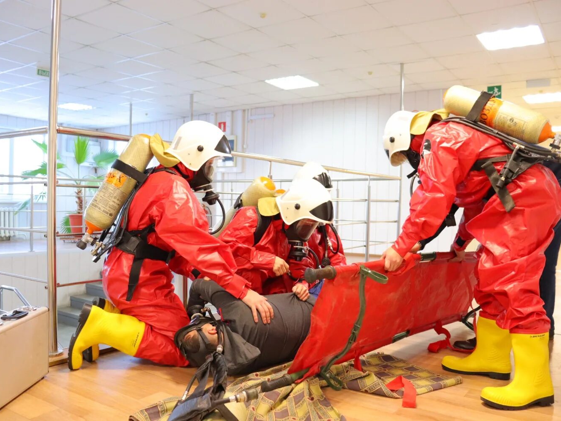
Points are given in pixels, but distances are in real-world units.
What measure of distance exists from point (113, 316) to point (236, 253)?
0.62 meters

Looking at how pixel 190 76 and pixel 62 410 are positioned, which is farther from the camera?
pixel 190 76

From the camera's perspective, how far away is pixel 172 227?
1.96m

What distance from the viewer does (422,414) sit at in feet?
5.75

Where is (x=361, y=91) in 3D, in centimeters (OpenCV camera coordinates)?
(129, -189, 762)

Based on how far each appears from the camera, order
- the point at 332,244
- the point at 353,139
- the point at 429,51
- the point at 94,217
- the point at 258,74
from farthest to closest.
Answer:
1. the point at 353,139
2. the point at 258,74
3. the point at 429,51
4. the point at 332,244
5. the point at 94,217

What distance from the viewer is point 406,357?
243 centimetres

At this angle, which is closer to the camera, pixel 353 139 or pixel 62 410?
pixel 62 410

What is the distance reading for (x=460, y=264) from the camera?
2.54 m

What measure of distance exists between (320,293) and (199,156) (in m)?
0.87

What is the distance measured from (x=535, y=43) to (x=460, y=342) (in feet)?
13.3

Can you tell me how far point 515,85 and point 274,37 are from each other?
3.86m

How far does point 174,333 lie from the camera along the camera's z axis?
214 centimetres

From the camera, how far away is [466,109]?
81.3 inches

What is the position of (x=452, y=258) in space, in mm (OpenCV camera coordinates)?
(882, 247, 2458)

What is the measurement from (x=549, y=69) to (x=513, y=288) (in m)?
5.37

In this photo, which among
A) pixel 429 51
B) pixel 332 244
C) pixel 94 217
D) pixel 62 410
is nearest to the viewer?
pixel 62 410

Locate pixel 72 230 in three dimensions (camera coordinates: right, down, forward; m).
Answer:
(-3.62, 0.34, 8.29)

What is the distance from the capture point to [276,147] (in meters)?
9.02

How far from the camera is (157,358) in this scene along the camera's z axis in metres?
2.11

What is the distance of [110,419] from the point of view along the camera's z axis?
1.64 meters

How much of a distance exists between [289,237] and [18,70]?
615cm
